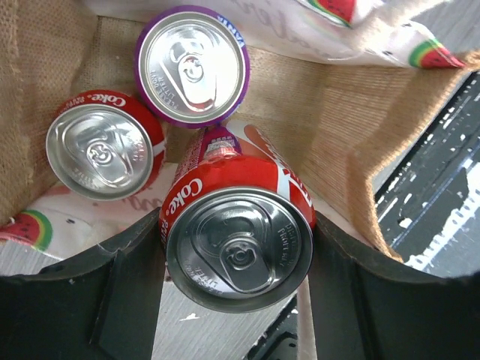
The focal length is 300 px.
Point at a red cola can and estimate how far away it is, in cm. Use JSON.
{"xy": [237, 215], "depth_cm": 10.7}
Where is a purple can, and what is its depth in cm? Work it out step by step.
Location: (192, 63)
Opposite edges: (135, 66), (249, 66)
Size in the image = 249 - 135 = 114 px
Actual size ≈ 5.8 cm
Depth = focal length * actual size / size in the image = 300 * 5.8 / 114 = 15.3 cm
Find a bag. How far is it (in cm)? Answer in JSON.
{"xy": [339, 121], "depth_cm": 21.6}
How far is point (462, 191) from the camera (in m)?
0.351
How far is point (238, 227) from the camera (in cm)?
10.8
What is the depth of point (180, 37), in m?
0.144
